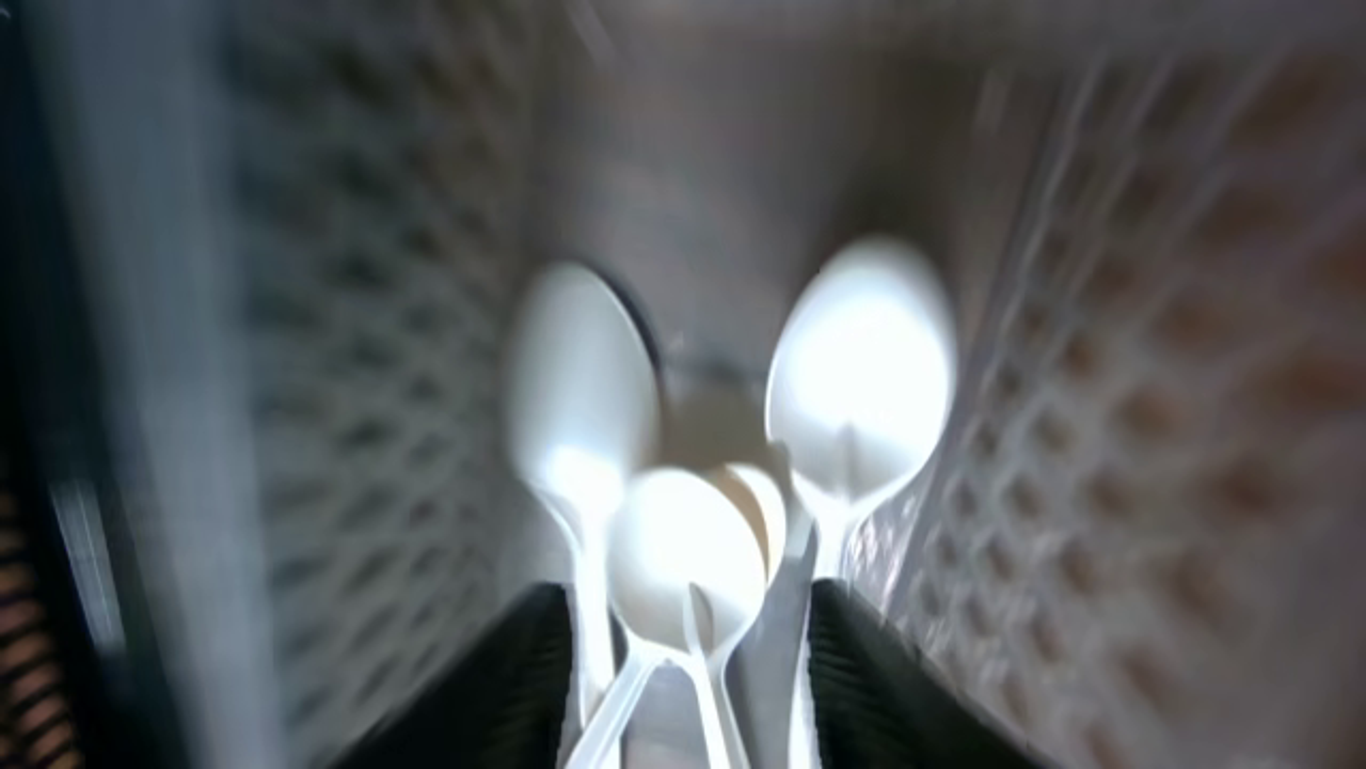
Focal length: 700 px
Roughly how long would you say the spoon at (x=865, y=359) is? (Unit: cm) Round it. 7 centimeters
distance camera the white utensil at (x=581, y=374)
(Unit: cm) Round it. 16 centimeters
Am I right that the spoon at (x=865, y=359) is wider than 10 centimeters? Reply YES or NO. NO
Q: distance between the spoon at (x=865, y=359) and the white utensil at (x=581, y=374)? (Unit: cm) Round it. 6 centimeters
